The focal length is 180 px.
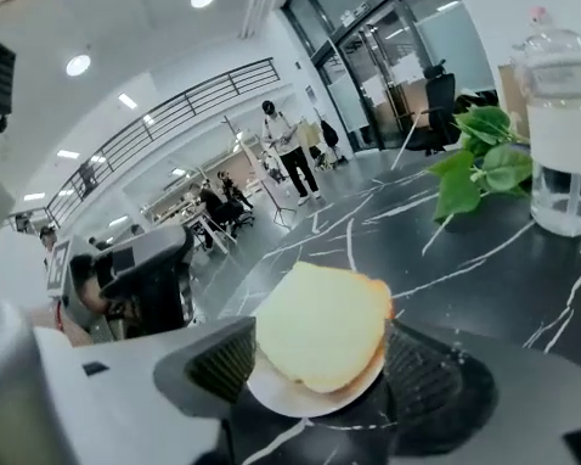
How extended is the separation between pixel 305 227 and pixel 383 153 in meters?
4.070

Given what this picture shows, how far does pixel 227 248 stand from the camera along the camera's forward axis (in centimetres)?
302.9

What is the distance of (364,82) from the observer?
9.611 ft

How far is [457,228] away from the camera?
166mm

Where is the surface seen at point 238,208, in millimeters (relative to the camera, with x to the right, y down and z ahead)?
(-1012, -459, 3553)

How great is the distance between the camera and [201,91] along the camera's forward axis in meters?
3.837

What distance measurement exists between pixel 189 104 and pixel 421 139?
509.6 cm

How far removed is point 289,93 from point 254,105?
1.061 meters

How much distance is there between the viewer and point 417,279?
0.152 m

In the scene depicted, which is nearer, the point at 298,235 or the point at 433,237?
the point at 433,237

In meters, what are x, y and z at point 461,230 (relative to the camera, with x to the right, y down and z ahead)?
(0.196, -0.001, 0.160)

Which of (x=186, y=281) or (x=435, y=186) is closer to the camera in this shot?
(x=186, y=281)

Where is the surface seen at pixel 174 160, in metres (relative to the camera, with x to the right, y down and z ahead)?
(-2.999, -1.815, 4.201)

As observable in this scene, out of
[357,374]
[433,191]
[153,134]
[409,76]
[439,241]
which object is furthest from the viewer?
[153,134]

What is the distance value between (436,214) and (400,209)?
0.071 m

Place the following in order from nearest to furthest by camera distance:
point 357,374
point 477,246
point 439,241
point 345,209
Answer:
point 357,374
point 477,246
point 439,241
point 345,209

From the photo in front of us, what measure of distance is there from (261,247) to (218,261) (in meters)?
0.860

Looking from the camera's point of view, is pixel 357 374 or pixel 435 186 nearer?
pixel 357 374

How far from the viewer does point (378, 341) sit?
0.116 m

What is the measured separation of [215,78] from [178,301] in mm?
5722

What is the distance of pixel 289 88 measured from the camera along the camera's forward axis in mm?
4240

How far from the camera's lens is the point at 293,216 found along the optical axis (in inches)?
114.72

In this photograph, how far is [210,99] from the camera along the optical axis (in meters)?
3.978
